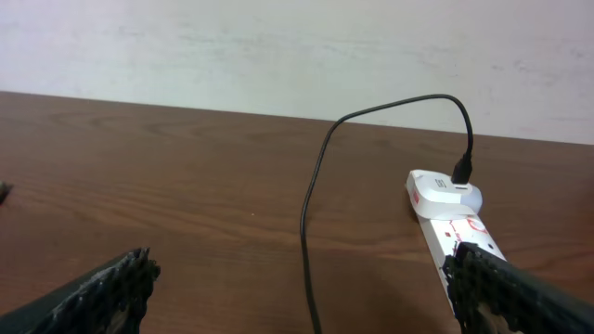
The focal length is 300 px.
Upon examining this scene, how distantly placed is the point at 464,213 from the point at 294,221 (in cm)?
18.6

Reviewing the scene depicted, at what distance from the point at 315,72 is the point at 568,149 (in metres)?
0.47

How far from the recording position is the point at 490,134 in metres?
0.59

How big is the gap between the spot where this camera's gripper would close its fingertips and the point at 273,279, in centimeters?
20.1

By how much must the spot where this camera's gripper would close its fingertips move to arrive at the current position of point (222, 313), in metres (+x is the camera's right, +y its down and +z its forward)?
(-0.060, 0.090, 0.158)

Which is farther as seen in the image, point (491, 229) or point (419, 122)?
point (419, 122)

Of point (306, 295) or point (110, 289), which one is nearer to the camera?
point (110, 289)

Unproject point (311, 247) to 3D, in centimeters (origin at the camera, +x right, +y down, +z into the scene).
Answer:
(1.8, 8.6, 31.8)

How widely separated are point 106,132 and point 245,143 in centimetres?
25.4

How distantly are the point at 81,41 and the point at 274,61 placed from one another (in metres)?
0.38

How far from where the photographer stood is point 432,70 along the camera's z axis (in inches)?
21.53

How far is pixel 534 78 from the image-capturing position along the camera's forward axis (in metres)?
0.53

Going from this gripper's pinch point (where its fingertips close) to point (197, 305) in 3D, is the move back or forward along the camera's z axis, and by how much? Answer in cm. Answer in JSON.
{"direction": "forward", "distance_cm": 16.3}

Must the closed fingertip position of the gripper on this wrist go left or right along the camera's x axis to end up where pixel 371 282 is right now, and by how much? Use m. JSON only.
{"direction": "right", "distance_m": 0.073}

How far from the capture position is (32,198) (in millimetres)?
372

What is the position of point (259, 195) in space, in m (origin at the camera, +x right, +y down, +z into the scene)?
(-0.045, 0.038, 0.390)

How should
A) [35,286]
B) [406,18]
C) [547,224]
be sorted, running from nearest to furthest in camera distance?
[35,286] < [547,224] < [406,18]

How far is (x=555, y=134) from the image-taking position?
1.899ft

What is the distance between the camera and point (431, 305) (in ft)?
0.86

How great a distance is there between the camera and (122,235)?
1.061ft

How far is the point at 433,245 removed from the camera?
1.032ft

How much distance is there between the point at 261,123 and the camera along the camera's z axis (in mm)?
579

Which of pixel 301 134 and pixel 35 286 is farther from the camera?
pixel 301 134

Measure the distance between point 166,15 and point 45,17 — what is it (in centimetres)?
24.1

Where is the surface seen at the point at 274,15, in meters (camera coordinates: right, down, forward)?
(-0.035, -0.265, 0.529)

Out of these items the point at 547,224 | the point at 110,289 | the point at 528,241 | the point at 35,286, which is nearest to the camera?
the point at 110,289

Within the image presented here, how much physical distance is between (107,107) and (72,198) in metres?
0.32
